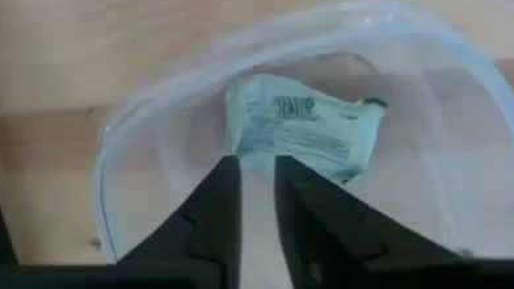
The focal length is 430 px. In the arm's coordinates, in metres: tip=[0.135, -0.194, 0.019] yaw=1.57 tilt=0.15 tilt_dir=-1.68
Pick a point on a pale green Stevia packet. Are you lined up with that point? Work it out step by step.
Pale green Stevia packet: at (287, 118)
Going straight down, the gripper lands at: (256, 153)
Error right in the picture ≈ 0.008 m
Error up in the picture ≈ 0.010 m
Picture right, in the arm's axes = (cos(yaw), sin(yaw)) = (cos(1.57), sin(1.57)) = (0.001, 1.000)
Picture up, in the arm's axes = (-sin(yaw), cos(yaw)) = (-1.000, 0.001)
Move = error right * picture right + error up * picture up = 0.008 * (0.001, 1.000) + 0.010 * (-1.000, 0.001) = (-0.010, 0.008) m
Target = tip + move = (0.135, -0.194) + (-0.010, 0.008) = (0.125, -0.186) m
Distance to move = sqrt((-0.010)^2 + 0.008^2) = 0.013 m
Lined up (within 0.02 m)? 0.013 < 0.02, so yes
